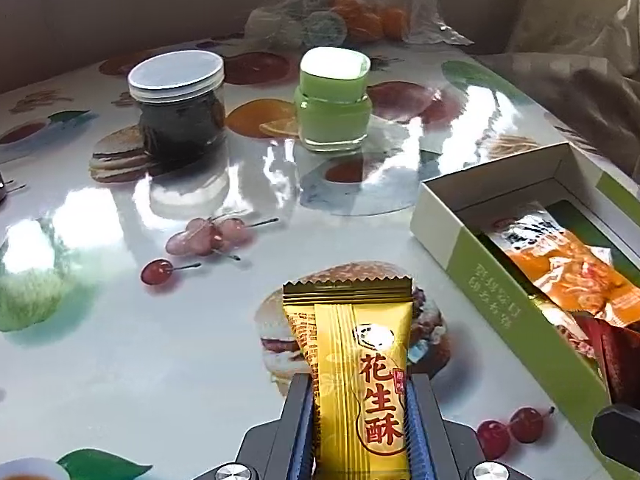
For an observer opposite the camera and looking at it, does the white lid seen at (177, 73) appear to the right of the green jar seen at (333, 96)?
yes

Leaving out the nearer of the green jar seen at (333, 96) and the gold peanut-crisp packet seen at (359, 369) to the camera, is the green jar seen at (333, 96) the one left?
yes

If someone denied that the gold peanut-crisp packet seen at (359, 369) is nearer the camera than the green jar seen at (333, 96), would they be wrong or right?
wrong

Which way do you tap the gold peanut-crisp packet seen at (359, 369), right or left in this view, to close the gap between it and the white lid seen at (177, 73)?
left

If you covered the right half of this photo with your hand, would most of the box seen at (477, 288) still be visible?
no

